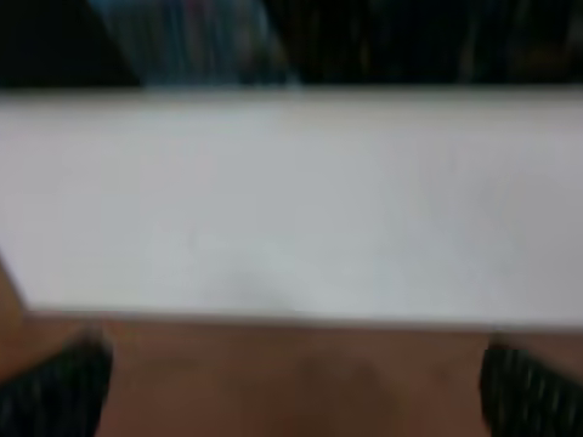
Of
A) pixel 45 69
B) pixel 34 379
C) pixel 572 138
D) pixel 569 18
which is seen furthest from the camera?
pixel 45 69

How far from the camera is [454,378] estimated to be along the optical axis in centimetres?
58.2

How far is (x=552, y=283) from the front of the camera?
60.7 cm

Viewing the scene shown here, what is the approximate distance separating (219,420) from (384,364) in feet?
0.84

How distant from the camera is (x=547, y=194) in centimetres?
53.3

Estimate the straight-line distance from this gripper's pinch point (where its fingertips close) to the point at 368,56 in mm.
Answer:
463

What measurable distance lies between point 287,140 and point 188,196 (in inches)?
6.69

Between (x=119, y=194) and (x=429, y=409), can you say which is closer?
(x=429, y=409)

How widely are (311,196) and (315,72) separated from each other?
0.546ft

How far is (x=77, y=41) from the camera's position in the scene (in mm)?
511

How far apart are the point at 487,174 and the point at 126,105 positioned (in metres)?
0.49

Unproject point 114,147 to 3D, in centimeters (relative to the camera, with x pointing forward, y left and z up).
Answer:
(55.2, 24.6, 9.9)

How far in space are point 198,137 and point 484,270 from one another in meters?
0.47

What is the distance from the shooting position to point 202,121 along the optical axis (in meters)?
0.53

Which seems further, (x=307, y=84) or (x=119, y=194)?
(x=119, y=194)

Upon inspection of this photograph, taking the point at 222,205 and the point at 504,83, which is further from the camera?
the point at 222,205

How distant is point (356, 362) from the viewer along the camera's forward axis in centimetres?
61.2

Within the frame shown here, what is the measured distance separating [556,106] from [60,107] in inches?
25.57

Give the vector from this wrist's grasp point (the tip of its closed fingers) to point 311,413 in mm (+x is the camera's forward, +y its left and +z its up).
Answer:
(451, -27, -237)

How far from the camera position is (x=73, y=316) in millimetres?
716

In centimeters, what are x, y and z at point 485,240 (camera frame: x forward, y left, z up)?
(57.7, -28.7, -3.3)

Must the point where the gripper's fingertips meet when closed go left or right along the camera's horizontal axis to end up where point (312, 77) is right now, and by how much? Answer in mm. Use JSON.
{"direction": "right", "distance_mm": 27}

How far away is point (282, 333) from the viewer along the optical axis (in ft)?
2.19

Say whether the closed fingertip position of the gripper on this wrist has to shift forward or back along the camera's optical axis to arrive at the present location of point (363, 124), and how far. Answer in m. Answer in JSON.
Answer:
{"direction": "forward", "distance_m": 0.413}

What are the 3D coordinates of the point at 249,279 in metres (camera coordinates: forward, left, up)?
(0.654, 0.069, -0.101)

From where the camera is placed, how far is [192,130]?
20.91 inches

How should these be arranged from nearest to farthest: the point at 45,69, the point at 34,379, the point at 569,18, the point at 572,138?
1. the point at 34,379
2. the point at 569,18
3. the point at 572,138
4. the point at 45,69
